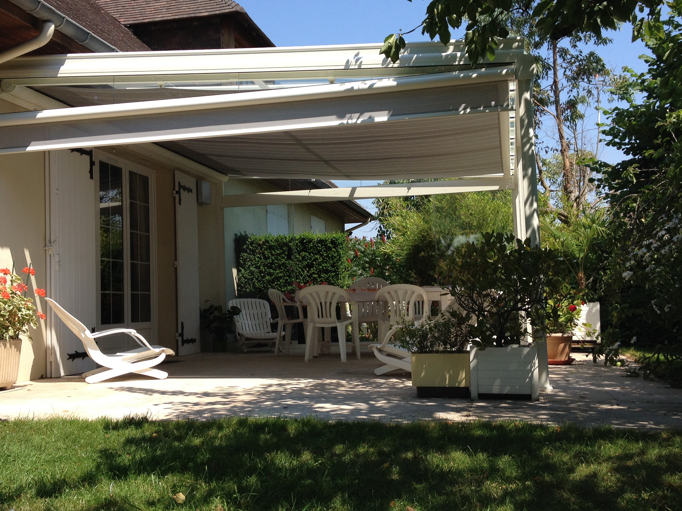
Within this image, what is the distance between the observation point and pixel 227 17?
1182 centimetres

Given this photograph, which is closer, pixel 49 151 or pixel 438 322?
pixel 438 322

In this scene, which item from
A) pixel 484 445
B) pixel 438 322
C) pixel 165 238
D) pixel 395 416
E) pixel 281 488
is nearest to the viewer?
pixel 281 488

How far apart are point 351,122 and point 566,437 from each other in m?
3.13

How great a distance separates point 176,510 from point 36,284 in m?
5.07

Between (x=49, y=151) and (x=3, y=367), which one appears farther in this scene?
(x=49, y=151)

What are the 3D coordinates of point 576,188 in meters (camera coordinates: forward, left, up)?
(23.09, -7.86, 2.24)

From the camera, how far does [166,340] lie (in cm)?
1020

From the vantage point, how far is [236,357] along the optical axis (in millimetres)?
9825

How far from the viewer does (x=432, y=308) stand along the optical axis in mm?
10501

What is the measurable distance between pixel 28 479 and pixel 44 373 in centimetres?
448

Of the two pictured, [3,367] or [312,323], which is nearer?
[3,367]

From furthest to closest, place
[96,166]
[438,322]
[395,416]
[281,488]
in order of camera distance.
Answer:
[96,166]
[438,322]
[395,416]
[281,488]

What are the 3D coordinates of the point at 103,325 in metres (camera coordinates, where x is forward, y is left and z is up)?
(8.49, 2.90, -0.85)

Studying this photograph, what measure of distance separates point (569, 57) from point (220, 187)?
47.3ft

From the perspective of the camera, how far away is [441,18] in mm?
4683

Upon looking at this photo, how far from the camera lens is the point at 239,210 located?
42.6ft

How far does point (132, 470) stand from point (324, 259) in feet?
30.0

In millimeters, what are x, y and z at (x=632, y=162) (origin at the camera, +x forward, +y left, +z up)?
(11993, -5048, 1613)

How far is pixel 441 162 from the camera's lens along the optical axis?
29.2 ft

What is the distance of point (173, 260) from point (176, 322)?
92 centimetres

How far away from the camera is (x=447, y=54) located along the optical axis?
567cm

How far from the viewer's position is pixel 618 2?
4.17m
